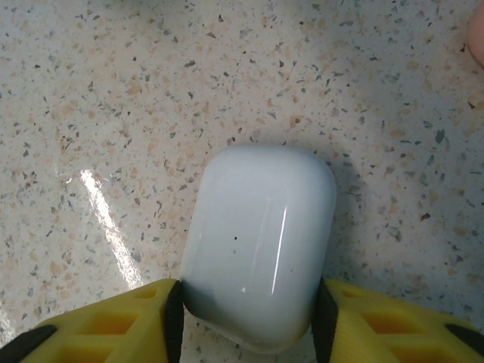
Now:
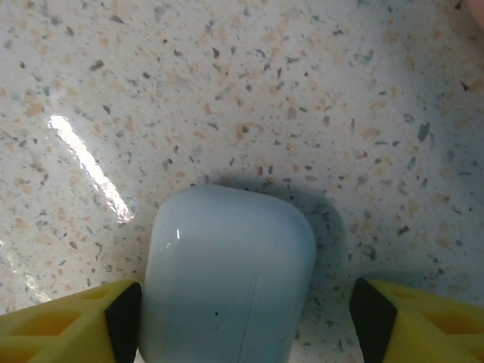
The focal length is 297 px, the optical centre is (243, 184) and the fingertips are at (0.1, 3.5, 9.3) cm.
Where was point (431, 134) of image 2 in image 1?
[446, 138]
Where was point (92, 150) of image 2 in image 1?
[172, 124]
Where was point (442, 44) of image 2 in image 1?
[451, 74]
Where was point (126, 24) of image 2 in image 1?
[218, 39]
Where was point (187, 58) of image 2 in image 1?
[259, 65]
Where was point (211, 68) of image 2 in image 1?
[276, 74]
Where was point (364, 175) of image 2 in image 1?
[392, 165]
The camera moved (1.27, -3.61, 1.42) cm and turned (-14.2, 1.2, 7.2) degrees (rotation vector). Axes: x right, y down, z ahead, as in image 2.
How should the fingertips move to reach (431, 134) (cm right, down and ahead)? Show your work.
Same point in image 1: (446, 138)
Lens distortion: small
Corrected for the turn = (446, 138) rotated by (14.2, -1.2, -7.2) degrees = (441, 32)
Disparity in y = 32 - 134 = -102 px
Pixels from centre = 32 - 184 = -152 px
Depth = (focal length * move down - pixels from centre * move ahead) / disparity = (297 * (-3.61) - (-152) * 1.42) / (-102) = (-1072.17 - (-215.84)) / (-102) = -856.33 / (-102) = 8.4 cm
Right of the camera = (x - centre x) * depth / focal length = (431 - 243) * 8.4 / 297 = 5.3 cm
Down from the camera = (y - centre y) * depth / focal length = (134 - 184) * 8.4 / 297 = -1.4 cm
Offset = (right, down, depth) - fingertips = (5.3, -1.4, 8.4) - (0.1, 3.5, 9.3) = (5.2, -4.9, -0.9) cm
If I closed now, would that point be between the fingertips? no
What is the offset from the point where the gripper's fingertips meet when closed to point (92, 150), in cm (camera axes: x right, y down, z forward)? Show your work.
Same point in image 1: (172, 124)
Lens distortion: small
Corrected for the turn = (172, 124) rotated by (14.2, -1.2, -7.2) degrees = (147, 52)
Disparity in y = 52 - 150 = -98 px
Pixels from centre = 52 - 184 = -132 px
Depth = (focal length * move down - pixels from centre * move ahead) / disparity = (297 * (-3.61) - (-132) * 1.42) / (-98) = (-1072.17 - (-187.44)) / (-98) = -884.73 / (-98) = 9.0 cm
Right of the camera = (x - centre x) * depth / focal length = (92 - 243) * 9.0 / 297 = -4.6 cm
Down from the camera = (y - centre y) * depth / focal length = (150 - 184) * 9.0 / 297 = -1.0 cm
Offset = (right, down, depth) - fingertips = (-4.6, -1.0, 9.0) - (0.1, 3.5, 9.3) = (-4.7, -4.5, -0.3) cm
If I closed now, would that point be between the fingertips? no
